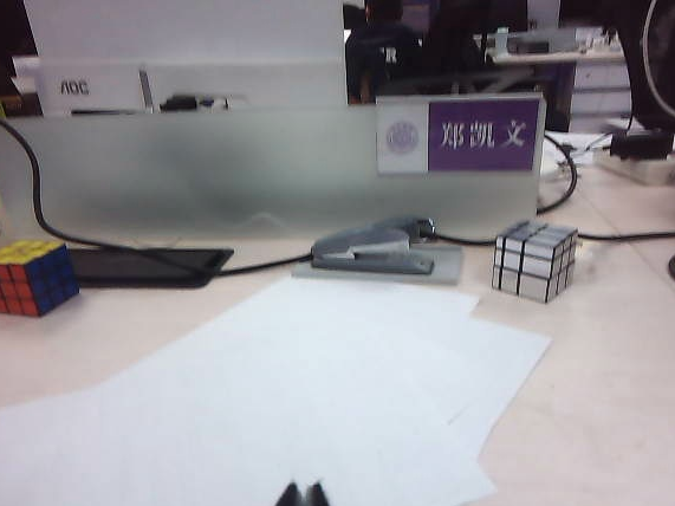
Estimate how far the grey stapler at x=376, y=248 lies from the purple name plate at x=460, y=135 in the physical scene. In cm, please.
=> 16.4 cm.
which of the grey stapler at x=376, y=248 and the frosted divider at x=205, y=164 does the camera see from farther away
=> The frosted divider.
Tell me the width of the purple name plate at x=460, y=135 in the real world. In cm, please.
=> 8.1 cm.
The purple name plate at x=460, y=135 — how long is it in cm?
=> 18.3 cm.
depth from camera for the purple name plate at x=460, y=135
In cm, please.
=> 60.5 cm.
